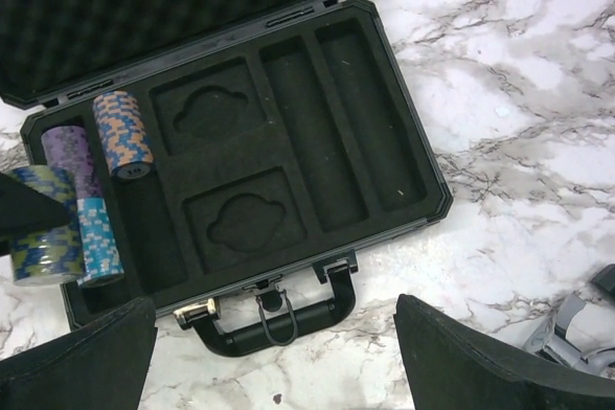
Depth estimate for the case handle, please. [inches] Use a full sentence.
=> The depth at the case handle is 14.0 in.
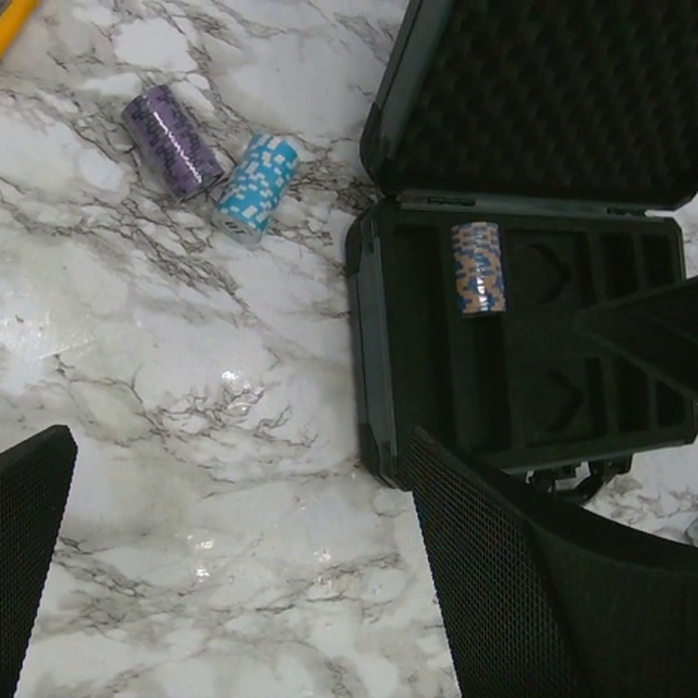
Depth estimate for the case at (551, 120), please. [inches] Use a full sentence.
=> The depth at the case at (551, 120) is 17.2 in.
